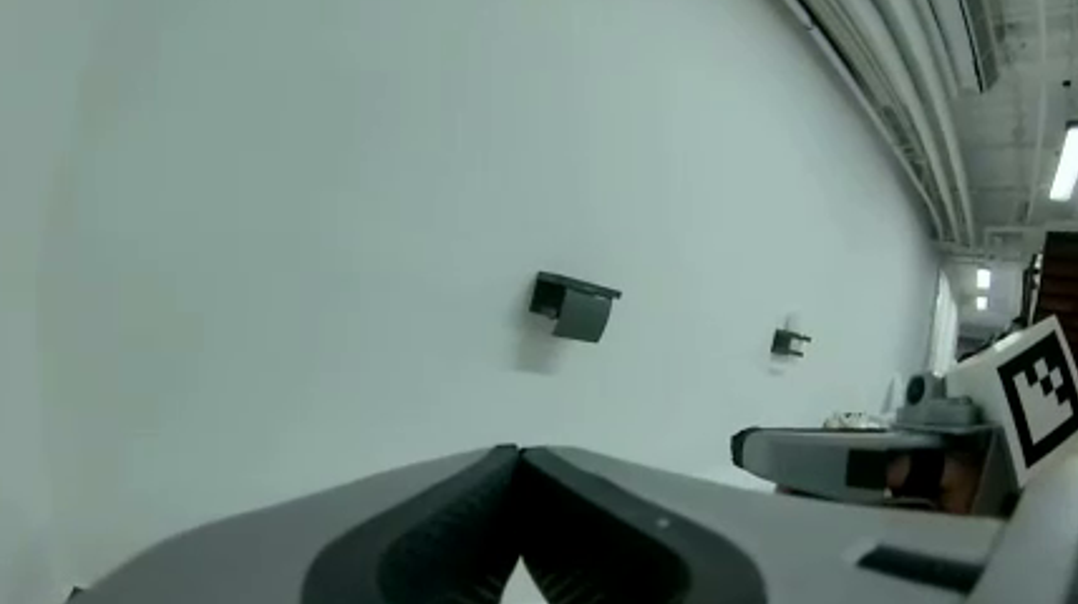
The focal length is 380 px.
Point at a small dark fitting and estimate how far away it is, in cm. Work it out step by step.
Position in the image: (573, 303)
Edge pixels: (529, 297), (607, 319)
Size in the image = √((607 − 529)² + (319 − 297)²) = 81 px
Physical size ≈ 18.6 cm
Distance from the camera = focal length × physical size / size in the image = 380 × 18.6 / 81 = 87.3 cm
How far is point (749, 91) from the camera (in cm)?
124.4
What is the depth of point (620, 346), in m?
1.02
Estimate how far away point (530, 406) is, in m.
0.90
